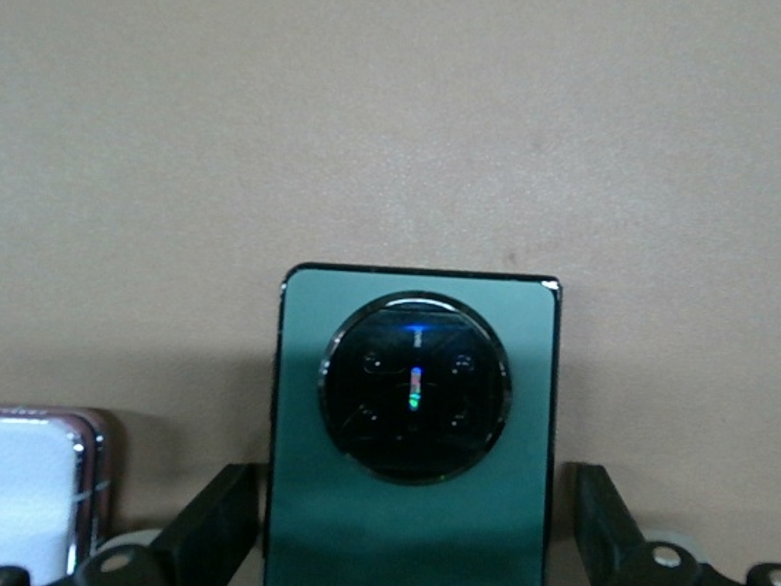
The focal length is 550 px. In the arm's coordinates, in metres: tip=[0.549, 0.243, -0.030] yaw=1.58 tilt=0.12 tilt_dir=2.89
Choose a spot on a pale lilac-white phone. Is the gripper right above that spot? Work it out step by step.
Pale lilac-white phone: pixel (40, 494)
Spot straight below the gripper: (416, 478)
Gap right in the picture ≈ -0.084 m
Gap up in the picture ≈ 0.012 m (measured in the arm's xy plane; from this camera angle, the point appears below the landing spot)
Picture right, in the arm's axes = (cos(yaw), sin(yaw)) = (cos(1.58), sin(1.58)) = (-0.009, 1.000)
Picture up, in the arm's axes = (-sin(yaw), cos(yaw)) = (-1.000, -0.009)
Move = gap right * picture right + gap up * picture up = -0.084 * (-0.009, 1.000) + 0.012 * (-1.000, -0.009) = (-0.011, -0.084) m
Target = tip + move = (0.549, 0.243) + (-0.011, -0.084) = (0.538, 0.159) m
Distance to move = sqrt((-0.011)^2 + (-0.084)^2) = 0.085 m
Lined up (within 0.02 m)? 0.085 >= 0.02, so no
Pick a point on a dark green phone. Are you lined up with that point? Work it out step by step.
Dark green phone: pixel (413, 437)
Spot straight below the gripper: (416, 478)
Gap right in the picture ≈ 0.001 m
Gap up in the picture ≈ 0.021 m
Picture right, in the arm's axes = (cos(yaw), sin(yaw)) = (cos(1.58), sin(1.58)) = (-0.009, 1.000)
Picture up, in the arm's axes = (-sin(yaw), cos(yaw)) = (-1.000, -0.009)
Move = gap right * picture right + gap up * picture up = 0.001 * (-0.009, 1.000) + 0.021 * (-1.000, -0.009) = (-0.021, 0.001) m
Target = tip + move = (0.549, 0.243) + (-0.021, 0.001) = (0.528, 0.244) m
Distance to move = sqrt((-0.021)^2 + 0.001^2) = 0.021 m
Lined up (within 0.02 m)? 0.021 >= 0.02, so no
